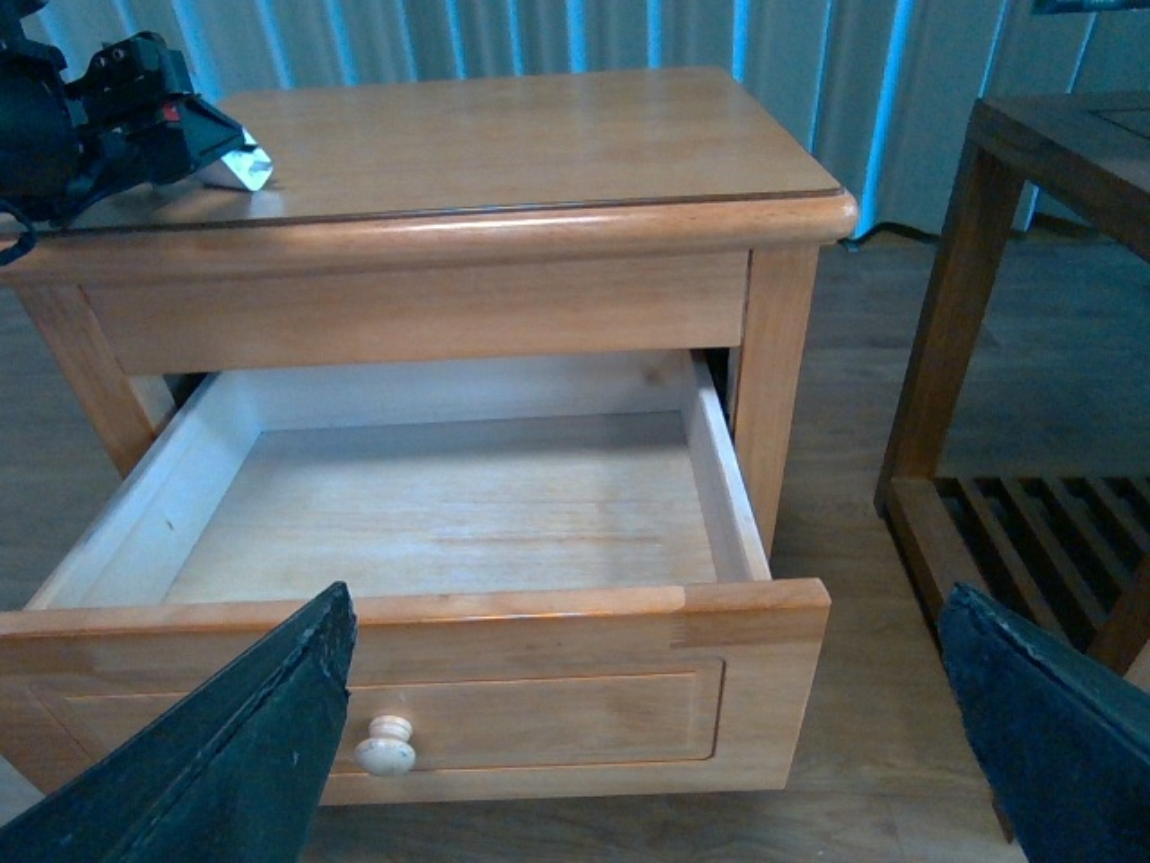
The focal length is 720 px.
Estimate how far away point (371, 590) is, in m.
0.430
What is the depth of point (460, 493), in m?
0.493
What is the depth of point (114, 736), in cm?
32.0
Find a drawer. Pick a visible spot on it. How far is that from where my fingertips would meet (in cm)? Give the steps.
Where the fingertips would meet: at (632, 600), depth ≈ 10.0 cm
Drawer: at (532, 522), depth ≈ 46.8 cm
Forward = object depth − fingertip depth = 46.8 − 10.0 = 36.8 cm
Right of the fingertips ≈ -3.6 cm
Down from the fingertips ≈ 3.1 cm
Straight-line distance = √(forward² + right² + down²) = √(36.8² + (-3.6)² + 3.1²) = 37.1 cm
